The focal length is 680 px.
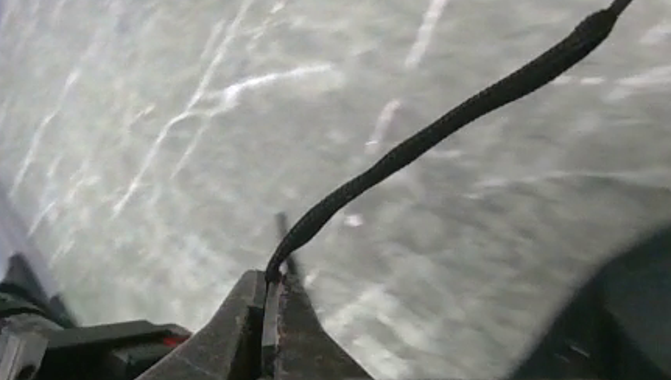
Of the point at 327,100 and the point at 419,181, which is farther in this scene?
the point at 327,100

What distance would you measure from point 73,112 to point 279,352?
0.514 meters

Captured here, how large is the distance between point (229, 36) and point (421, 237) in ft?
0.593

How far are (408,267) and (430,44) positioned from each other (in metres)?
0.101

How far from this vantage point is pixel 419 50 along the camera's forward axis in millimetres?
307

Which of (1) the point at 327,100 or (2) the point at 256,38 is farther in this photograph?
(2) the point at 256,38

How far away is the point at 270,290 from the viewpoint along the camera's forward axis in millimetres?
131

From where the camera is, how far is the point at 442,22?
29.8 centimetres

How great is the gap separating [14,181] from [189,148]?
31.4 cm

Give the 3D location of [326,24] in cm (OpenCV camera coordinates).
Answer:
(-0.5, -8.5, 34.8)

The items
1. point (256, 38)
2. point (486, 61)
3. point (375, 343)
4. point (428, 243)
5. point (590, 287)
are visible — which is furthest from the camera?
point (256, 38)

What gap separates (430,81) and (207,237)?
189 mm

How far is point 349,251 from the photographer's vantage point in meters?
0.338

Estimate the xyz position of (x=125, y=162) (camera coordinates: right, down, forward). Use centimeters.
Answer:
(-15.7, -2.0, 49.6)

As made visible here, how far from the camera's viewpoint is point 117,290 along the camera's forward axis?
0.507m

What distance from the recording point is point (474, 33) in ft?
0.943

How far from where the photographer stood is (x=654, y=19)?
23.7 centimetres

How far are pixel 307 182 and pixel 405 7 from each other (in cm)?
10.4

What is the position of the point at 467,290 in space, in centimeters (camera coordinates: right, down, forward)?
(5.6, 4.3, 29.1)

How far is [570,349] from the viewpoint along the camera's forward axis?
0.212 meters

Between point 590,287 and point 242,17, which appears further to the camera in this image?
point 242,17

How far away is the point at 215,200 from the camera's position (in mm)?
416

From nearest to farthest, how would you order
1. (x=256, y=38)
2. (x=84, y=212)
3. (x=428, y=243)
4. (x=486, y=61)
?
(x=486, y=61) < (x=428, y=243) < (x=256, y=38) < (x=84, y=212)
